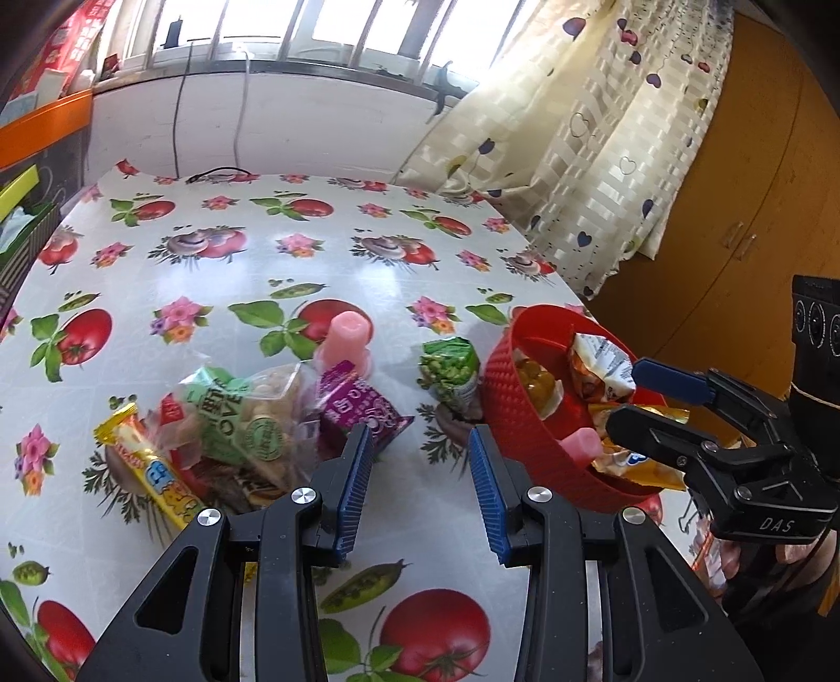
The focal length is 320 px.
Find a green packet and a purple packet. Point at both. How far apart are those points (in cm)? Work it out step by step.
Green packet: at (450, 361), depth: about 22.5 cm
Purple packet: at (348, 401), depth: about 18.6 cm
Offset across the image: about 6.8 cm
Depth offset = 22.5 - 18.6 = 3.9 cm
Distance = sqrt(offset across the image^2 + depth offset^2) = sqrt(6.8^2 + 3.9^2) = 7.8 cm
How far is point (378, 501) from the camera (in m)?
0.185
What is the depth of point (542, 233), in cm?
83.4
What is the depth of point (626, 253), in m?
0.837
